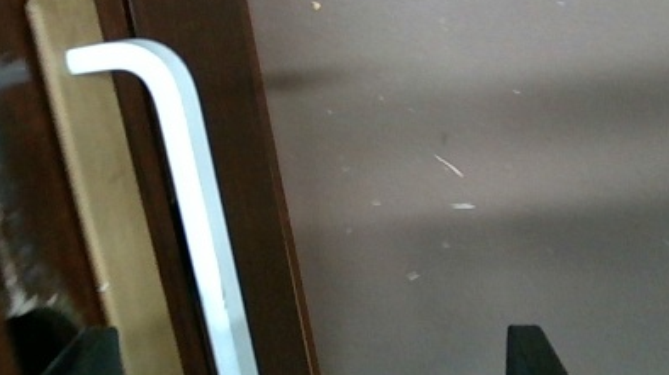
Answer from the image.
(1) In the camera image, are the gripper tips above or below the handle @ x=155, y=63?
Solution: below
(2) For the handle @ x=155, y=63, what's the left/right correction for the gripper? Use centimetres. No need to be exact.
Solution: left by 4
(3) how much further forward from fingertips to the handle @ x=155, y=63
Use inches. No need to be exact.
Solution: 1
